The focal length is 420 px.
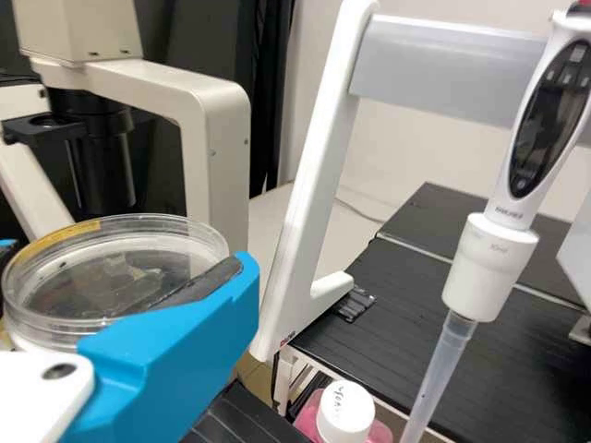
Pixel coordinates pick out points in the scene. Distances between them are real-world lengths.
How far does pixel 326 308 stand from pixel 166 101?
0.246 meters

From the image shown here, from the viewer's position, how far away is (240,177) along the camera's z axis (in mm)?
287

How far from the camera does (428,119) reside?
850mm

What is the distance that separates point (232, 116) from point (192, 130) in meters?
0.027

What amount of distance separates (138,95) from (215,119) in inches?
2.47

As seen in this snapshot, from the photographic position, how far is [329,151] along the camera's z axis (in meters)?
0.296

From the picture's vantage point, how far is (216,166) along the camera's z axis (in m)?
0.263

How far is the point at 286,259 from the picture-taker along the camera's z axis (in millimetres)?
319

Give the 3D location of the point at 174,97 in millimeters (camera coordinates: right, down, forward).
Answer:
(-72, -74, 250)

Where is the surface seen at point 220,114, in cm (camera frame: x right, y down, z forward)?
(-4.5, -6.4, 25.1)

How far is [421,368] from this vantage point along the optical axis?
1.220 ft

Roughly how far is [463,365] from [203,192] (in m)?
0.285

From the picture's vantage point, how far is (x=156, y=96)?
0.854 feet

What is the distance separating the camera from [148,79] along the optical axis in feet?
0.858
